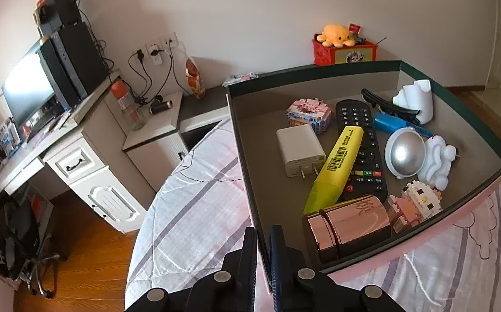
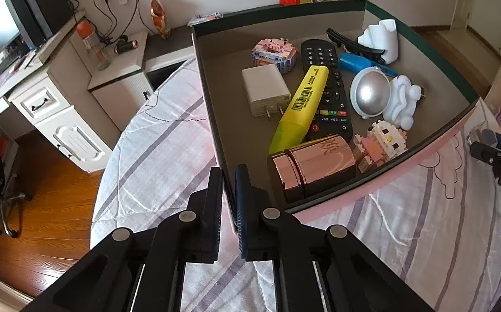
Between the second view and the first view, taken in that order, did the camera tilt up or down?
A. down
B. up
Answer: B
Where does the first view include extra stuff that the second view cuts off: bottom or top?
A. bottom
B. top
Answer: B
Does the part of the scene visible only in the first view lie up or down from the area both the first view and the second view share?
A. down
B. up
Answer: B
